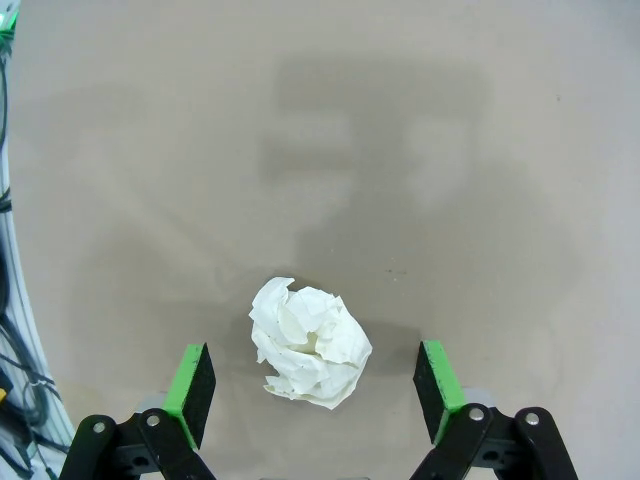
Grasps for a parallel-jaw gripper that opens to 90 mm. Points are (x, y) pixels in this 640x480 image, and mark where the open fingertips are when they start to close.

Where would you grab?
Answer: [[231, 314], [396, 355]]

